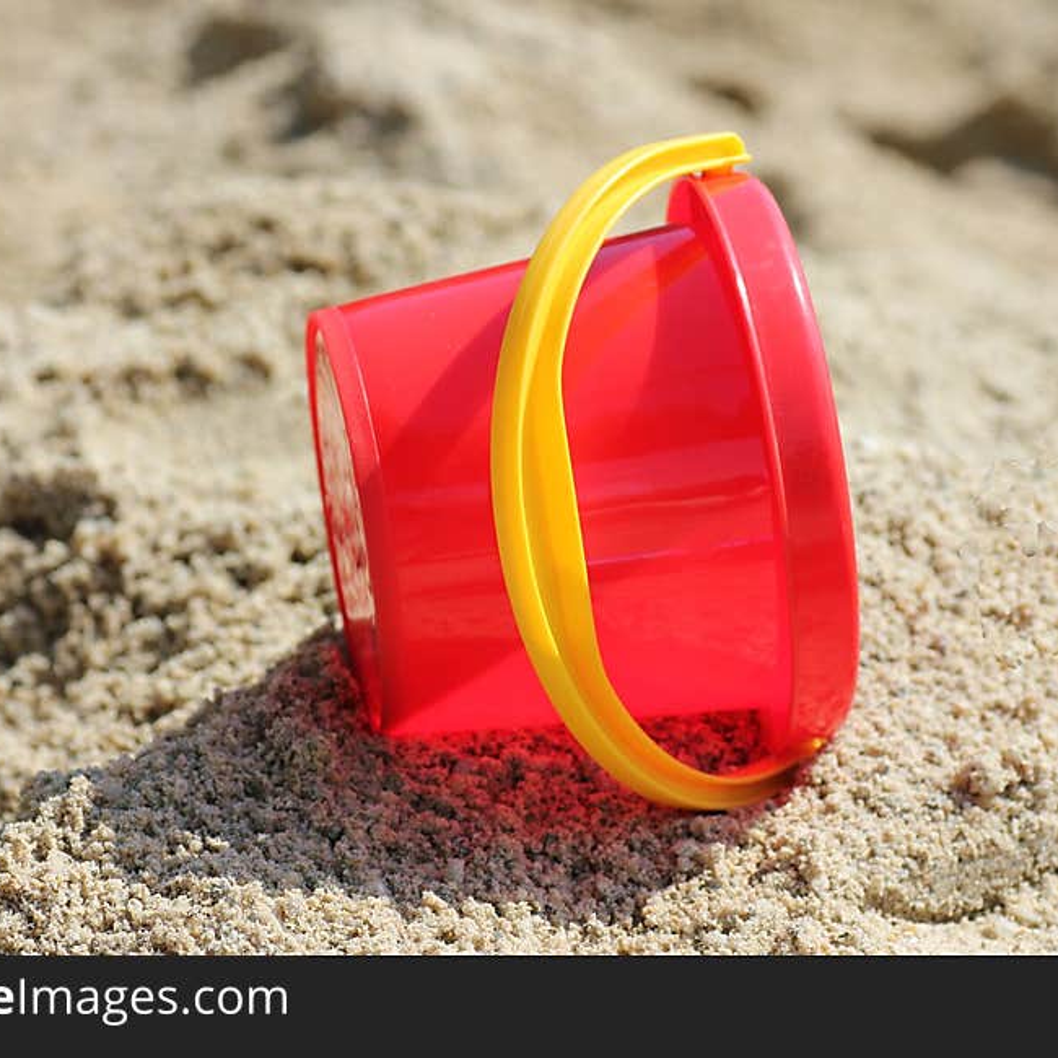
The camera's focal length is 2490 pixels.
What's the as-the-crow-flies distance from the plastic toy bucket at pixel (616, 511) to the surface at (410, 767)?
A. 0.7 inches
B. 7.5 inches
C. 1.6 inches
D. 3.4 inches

D.

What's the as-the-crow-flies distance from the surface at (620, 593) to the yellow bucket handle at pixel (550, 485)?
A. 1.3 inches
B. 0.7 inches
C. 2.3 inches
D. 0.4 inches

A.

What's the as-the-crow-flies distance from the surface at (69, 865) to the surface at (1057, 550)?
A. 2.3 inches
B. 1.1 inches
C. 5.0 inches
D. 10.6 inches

D.

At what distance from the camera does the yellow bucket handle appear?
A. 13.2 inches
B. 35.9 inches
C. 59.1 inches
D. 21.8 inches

D.

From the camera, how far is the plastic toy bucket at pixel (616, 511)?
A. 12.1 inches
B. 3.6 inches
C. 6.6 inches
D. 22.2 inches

D.

